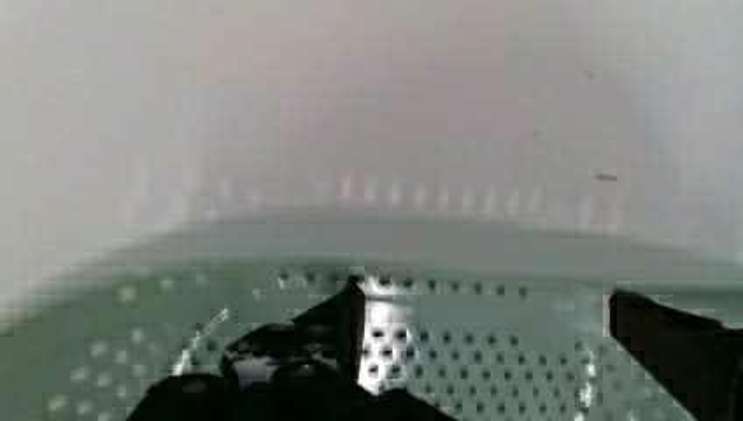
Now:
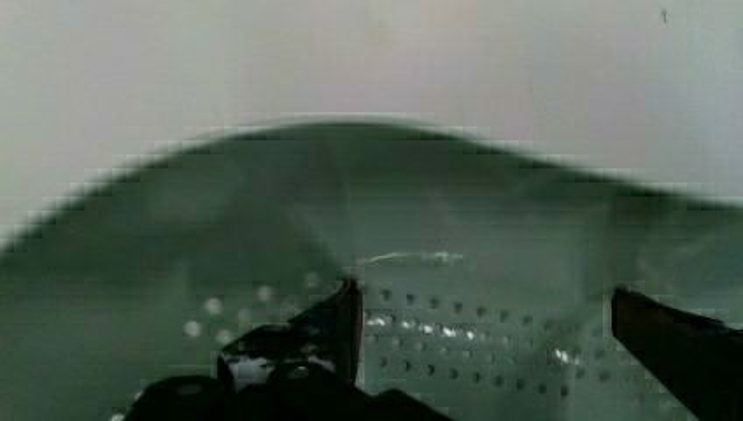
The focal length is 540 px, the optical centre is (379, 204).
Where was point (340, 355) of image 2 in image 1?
on the gripper
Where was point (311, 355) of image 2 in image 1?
on the gripper
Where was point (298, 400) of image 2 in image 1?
on the gripper
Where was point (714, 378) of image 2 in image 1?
on the gripper
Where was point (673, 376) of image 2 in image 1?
on the gripper
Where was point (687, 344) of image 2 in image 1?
on the gripper
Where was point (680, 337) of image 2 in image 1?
on the gripper
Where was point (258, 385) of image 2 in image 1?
on the gripper
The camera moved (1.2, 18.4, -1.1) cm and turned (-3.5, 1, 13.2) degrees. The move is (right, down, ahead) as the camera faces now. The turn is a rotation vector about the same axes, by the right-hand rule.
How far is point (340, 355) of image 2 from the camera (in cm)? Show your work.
Same point in image 1: it moves with the camera, so can't triangulate
Depth ~ 11.7 cm
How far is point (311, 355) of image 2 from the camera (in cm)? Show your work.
Same point in image 1: it moves with the camera, so can't triangulate
Depth ~ 10.9 cm
